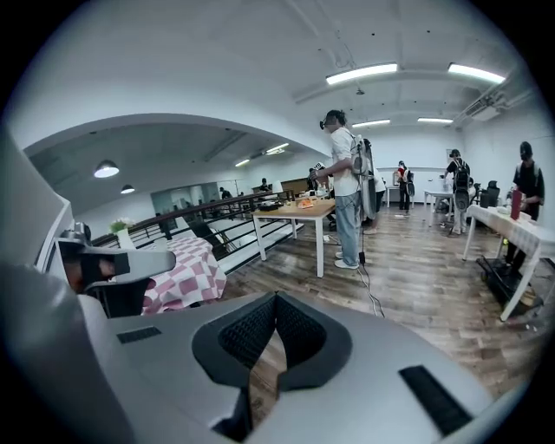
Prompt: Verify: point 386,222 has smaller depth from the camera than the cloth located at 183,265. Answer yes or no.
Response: No.

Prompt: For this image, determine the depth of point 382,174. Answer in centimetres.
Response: 384.4 centimetres, roughly.

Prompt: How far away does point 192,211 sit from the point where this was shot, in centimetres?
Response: The depth is 138.9 centimetres.

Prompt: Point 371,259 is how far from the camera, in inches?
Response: Its depth is about 58.2 inches.

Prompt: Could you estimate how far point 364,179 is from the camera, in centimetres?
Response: Roughly 114.4 centimetres.

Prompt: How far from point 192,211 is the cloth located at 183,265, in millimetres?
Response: roughly 1088 millimetres

